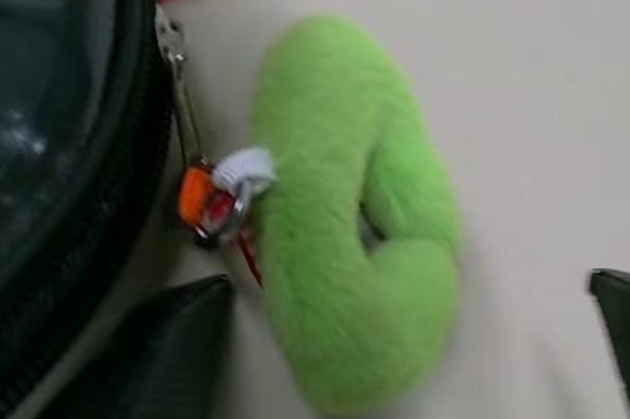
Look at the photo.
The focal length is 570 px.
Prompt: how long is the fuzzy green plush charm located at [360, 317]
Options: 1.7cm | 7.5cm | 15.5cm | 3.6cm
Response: 7.5cm

